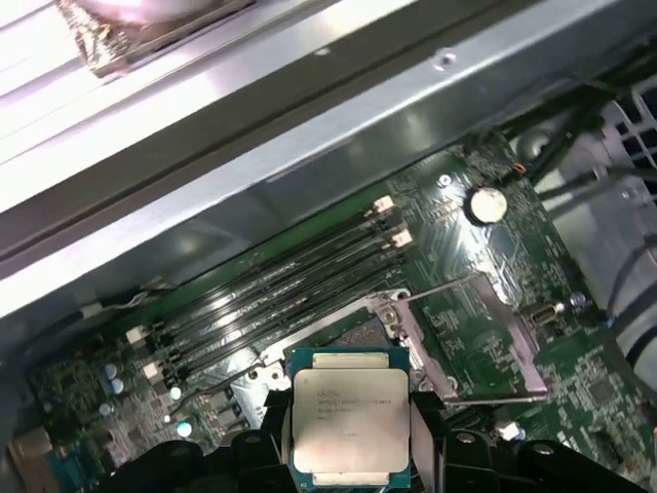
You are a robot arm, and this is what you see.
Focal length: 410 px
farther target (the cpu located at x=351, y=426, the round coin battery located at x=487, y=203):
The round coin battery
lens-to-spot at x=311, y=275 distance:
23 centimeters
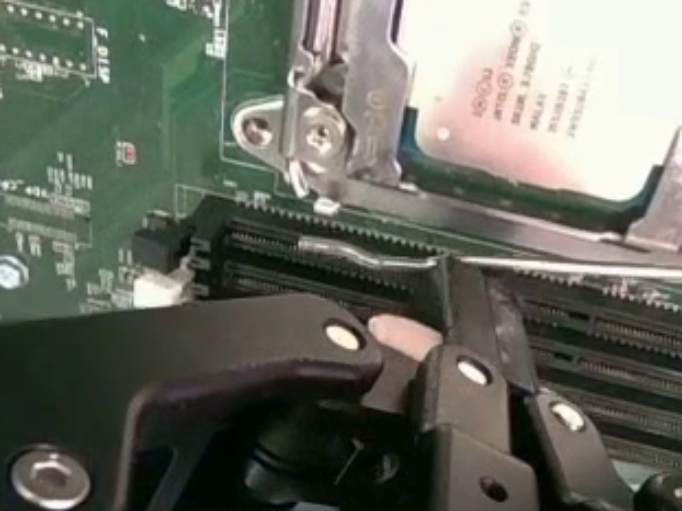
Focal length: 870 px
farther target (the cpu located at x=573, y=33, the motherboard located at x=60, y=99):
The motherboard
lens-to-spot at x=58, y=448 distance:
7 centimeters
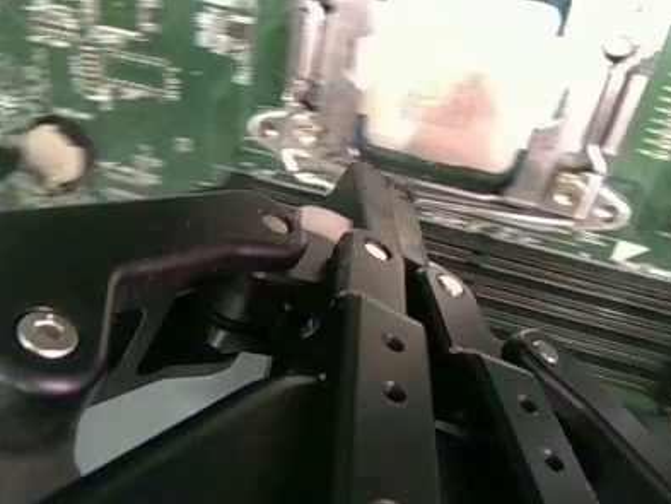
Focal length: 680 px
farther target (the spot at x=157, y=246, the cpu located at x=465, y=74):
The cpu located at x=465, y=74
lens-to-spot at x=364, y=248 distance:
12 centimeters
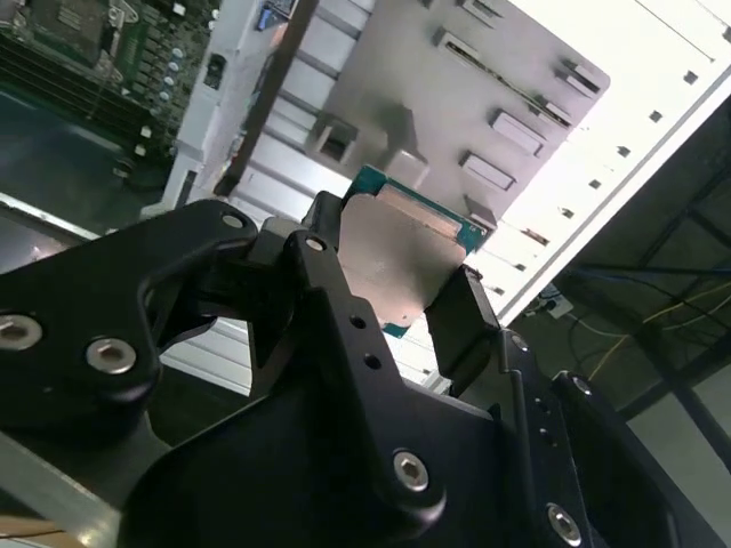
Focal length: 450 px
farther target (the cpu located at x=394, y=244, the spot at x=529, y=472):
The cpu located at x=394, y=244
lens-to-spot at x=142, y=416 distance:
6 centimeters
